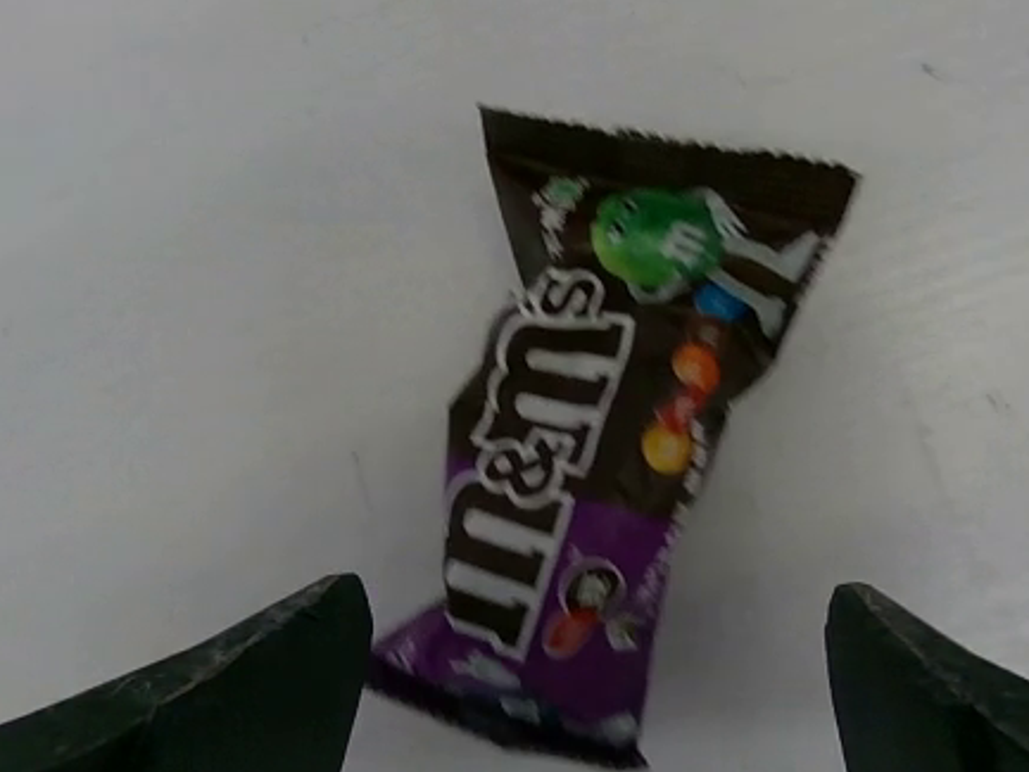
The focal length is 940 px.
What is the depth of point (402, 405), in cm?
19.9
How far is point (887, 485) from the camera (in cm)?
18.2
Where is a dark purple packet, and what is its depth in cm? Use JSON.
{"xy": [609, 428], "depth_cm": 16.5}
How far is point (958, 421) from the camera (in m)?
0.178
